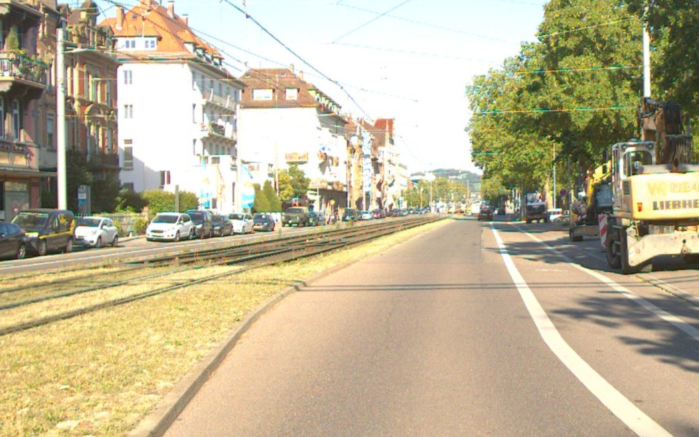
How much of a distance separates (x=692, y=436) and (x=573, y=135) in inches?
2232

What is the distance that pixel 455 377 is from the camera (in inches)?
401

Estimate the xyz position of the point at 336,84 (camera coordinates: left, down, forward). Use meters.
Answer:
(0.57, -6.00, 50.80)

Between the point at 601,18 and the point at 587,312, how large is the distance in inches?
1680

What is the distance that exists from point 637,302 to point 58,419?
13.3 metres

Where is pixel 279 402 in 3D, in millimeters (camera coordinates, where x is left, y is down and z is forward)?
(568, 1436, 8911)

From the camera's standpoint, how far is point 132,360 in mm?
10308

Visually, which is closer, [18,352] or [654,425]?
[654,425]

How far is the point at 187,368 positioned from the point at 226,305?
6.70 metres

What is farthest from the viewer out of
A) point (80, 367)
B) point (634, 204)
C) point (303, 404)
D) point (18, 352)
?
point (634, 204)

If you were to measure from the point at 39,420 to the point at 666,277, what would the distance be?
18.9m

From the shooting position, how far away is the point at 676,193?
24.7 meters

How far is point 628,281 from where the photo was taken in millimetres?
23859

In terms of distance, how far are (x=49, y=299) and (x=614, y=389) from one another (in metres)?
11.9

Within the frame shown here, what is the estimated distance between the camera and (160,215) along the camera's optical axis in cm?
7904

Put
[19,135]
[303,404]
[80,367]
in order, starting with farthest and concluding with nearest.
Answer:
1. [19,135]
2. [80,367]
3. [303,404]

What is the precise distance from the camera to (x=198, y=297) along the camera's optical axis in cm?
1807

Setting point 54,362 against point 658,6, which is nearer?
point 54,362

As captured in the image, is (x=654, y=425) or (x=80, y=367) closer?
(x=654, y=425)

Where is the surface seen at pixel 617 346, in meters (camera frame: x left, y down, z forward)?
(-3.19, 1.46, 12.57)

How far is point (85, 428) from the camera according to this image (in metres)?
7.27

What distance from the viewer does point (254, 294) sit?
19022 millimetres

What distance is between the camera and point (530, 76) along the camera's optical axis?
233 ft
